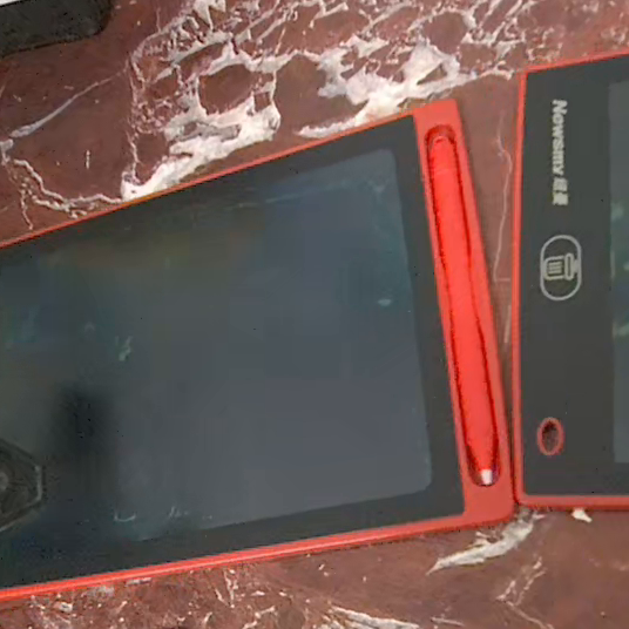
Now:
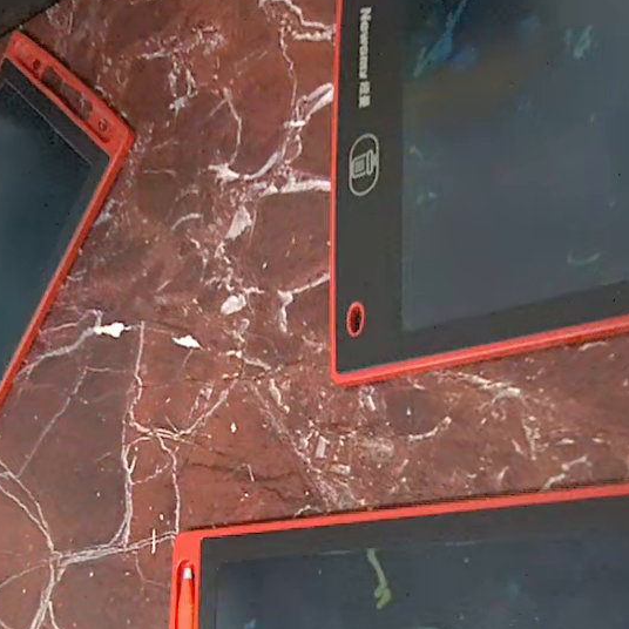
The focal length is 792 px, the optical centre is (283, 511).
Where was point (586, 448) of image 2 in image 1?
[273, 600]
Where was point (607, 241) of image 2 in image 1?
[291, 430]
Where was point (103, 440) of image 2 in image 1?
out of view
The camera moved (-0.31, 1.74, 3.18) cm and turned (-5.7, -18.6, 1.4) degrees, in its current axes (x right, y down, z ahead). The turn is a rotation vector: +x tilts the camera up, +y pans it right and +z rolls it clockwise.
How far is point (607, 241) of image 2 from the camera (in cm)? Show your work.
Same point in image 1: (291, 430)
Lens distortion: small, but non-square pixels can throw off triangulation
Estimated depth ≈ 22.3 cm
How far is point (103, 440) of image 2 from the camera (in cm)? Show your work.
Same point in image 1: out of view, so can't triangulate
Estimated depth ≈ 36.0 cm
